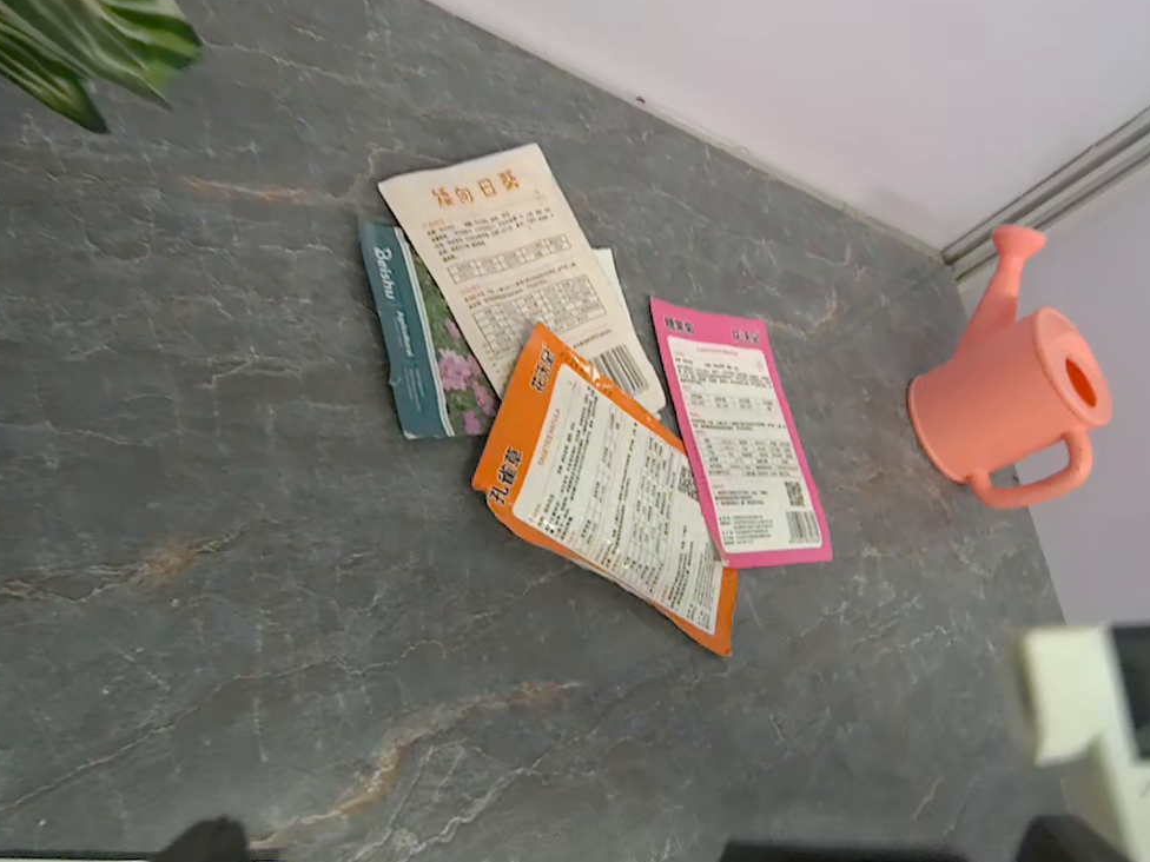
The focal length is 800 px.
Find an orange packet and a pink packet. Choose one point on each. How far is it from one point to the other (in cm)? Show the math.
Orange packet: pixel (588, 478), depth ≈ 42.8 cm
Pink packet: pixel (753, 473), depth ≈ 51.9 cm
Difference across the image ≈ 10.4 cm
Depth difference = 51.9 - 42.8 = 9.1 cm
Distance = √(difference across the image² + depth difference²) = √(10.4² + 9.1²) = 13.8 cm
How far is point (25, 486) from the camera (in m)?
0.286
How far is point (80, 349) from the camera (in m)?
0.314
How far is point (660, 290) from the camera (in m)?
0.543
